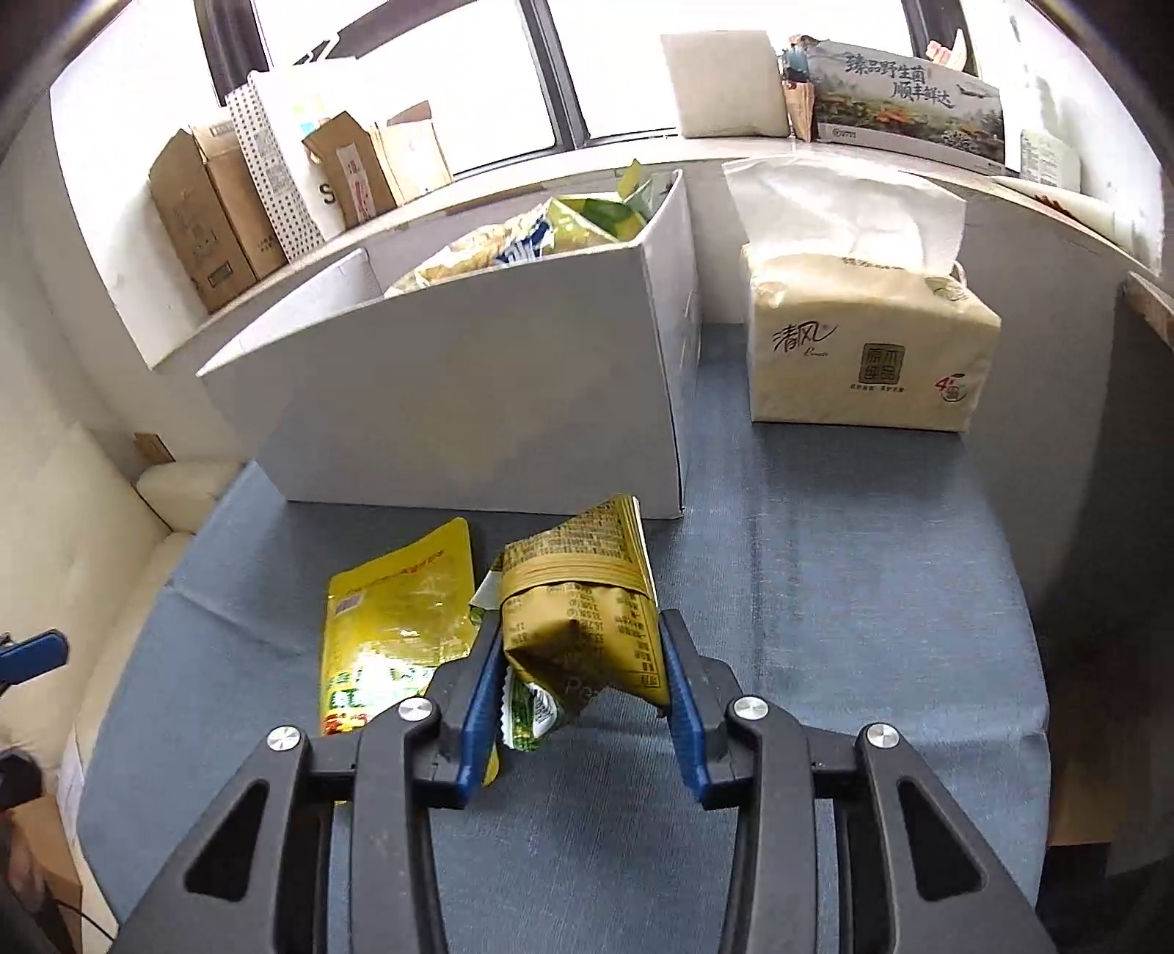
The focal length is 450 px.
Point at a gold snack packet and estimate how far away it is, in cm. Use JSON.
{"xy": [580, 630], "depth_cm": 9.6}
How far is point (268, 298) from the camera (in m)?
0.390
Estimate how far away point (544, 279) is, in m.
0.126
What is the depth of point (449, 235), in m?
0.308
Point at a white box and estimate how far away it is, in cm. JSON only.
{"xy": [532, 385], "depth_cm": 16.0}
